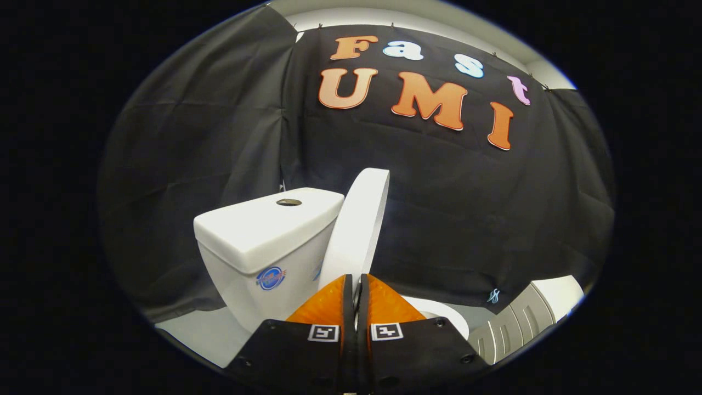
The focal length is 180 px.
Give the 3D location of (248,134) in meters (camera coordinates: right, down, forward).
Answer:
(-0.622, -0.467, 0.820)

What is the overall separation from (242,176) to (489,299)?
2.127 m

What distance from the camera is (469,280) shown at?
3.387 feet

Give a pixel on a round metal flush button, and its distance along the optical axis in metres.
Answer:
(289, 202), 0.352 metres

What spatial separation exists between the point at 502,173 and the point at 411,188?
616mm

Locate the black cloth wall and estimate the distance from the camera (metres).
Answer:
[466, 219], 0.950 metres

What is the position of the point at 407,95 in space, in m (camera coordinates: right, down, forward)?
(0.295, -0.730, 0.832)

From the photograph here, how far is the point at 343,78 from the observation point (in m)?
0.881

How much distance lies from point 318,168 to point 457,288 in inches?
55.89

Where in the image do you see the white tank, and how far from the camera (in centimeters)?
[263,236], 20.7 centimeters

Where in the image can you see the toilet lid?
(357,225)

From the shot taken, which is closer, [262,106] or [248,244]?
[248,244]

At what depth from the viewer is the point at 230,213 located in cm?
24.0

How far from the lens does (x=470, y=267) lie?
1.010 m

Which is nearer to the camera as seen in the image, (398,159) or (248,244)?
(248,244)

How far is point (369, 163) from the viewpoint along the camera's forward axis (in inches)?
39.84

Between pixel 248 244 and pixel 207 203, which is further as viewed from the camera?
pixel 207 203

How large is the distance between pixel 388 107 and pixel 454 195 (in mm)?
704

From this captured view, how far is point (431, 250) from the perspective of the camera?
1.057 metres

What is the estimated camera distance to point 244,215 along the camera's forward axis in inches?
9.83

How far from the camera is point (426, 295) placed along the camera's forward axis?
3.489 ft
